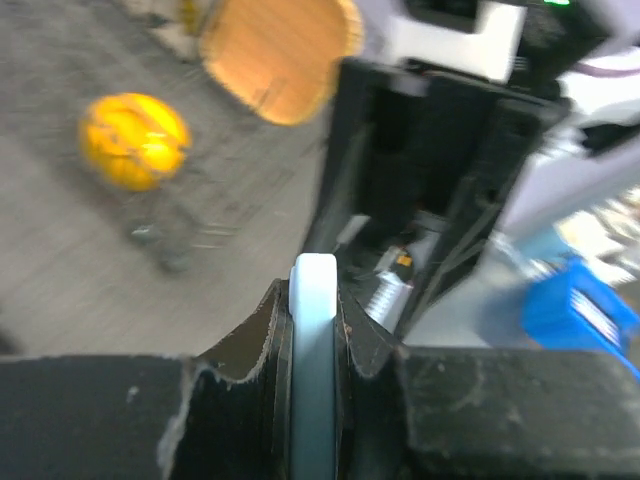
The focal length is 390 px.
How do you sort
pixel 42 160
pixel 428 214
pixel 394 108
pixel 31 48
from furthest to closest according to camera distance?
pixel 31 48
pixel 42 160
pixel 428 214
pixel 394 108

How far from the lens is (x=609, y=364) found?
0.034 m

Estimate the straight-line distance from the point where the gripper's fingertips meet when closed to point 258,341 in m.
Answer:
0.062

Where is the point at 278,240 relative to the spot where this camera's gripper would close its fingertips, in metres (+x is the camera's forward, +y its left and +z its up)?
(0.437, 0.060, 0.021)

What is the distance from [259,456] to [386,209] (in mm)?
205

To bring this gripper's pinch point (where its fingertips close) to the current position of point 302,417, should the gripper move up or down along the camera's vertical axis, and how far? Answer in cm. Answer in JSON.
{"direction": "down", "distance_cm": 2.4}

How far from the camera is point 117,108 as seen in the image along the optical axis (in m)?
0.414

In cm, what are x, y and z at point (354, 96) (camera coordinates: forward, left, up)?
(20.2, -1.7, 7.5)

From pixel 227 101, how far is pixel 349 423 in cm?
63.5

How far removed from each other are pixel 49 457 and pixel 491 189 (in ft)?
0.651

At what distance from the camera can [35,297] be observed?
0.405m

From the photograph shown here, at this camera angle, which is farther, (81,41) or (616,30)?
(81,41)

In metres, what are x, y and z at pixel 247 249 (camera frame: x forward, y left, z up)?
(0.553, 0.103, -0.010)

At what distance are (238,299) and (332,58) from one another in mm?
352

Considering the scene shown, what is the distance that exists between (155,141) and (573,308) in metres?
0.743

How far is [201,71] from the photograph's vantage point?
23.14 inches

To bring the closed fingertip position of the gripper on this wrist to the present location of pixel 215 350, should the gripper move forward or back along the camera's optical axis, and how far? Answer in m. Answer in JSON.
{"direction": "back", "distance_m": 0.065}

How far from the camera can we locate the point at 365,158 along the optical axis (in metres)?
0.234

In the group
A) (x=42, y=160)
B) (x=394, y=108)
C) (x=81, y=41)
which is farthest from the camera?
(x=81, y=41)

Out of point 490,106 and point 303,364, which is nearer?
point 303,364

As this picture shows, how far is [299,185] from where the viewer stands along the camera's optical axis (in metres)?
0.651

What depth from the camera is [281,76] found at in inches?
22.63

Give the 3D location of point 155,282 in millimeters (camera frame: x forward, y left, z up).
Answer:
(472, 199, -49)

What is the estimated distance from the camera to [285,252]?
583 mm

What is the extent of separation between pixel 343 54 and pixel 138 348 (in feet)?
1.479

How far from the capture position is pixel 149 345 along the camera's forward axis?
0.441m
